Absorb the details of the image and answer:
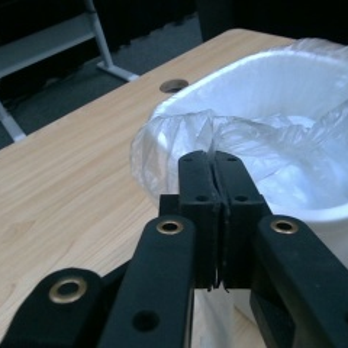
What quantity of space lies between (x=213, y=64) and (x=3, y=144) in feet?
5.183

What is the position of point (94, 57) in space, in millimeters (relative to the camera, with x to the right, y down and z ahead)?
(-590, -876, 2376)

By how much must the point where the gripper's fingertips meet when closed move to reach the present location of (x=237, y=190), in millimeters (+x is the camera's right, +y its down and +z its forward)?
(4, -3, -28)

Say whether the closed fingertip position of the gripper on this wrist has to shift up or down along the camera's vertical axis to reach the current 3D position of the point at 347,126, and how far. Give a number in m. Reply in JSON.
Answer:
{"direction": "up", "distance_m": 0.033}

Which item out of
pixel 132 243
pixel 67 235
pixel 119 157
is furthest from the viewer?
pixel 119 157

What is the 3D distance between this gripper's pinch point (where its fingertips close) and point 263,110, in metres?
0.133

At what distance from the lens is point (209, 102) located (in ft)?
0.678

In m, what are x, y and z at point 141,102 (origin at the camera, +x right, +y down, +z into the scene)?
(-0.053, -0.117, 0.515)

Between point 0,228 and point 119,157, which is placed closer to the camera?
point 0,228

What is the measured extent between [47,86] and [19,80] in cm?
18.7

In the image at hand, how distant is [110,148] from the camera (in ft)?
1.430

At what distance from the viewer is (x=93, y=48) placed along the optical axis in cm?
233.4

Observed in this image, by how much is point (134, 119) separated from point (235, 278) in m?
0.416

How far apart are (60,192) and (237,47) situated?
0.434m

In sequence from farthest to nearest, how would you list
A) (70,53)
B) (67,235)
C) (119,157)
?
1. (70,53)
2. (119,157)
3. (67,235)

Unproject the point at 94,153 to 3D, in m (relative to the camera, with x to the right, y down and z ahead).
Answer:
(-0.108, -0.029, 0.435)

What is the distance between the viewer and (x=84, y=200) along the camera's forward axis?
1.211 ft

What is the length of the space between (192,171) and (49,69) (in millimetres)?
2377

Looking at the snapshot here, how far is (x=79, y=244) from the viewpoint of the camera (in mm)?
323

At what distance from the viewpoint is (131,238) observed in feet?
1.039

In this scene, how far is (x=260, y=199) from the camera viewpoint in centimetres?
8.1

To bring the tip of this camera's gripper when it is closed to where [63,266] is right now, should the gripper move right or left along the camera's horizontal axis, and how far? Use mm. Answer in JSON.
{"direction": "left", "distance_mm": 120}

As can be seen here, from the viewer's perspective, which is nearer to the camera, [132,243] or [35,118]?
[132,243]

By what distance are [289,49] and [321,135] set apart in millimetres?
78

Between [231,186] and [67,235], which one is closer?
[231,186]

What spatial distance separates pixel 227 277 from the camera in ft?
0.281

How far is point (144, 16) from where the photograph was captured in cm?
244.9
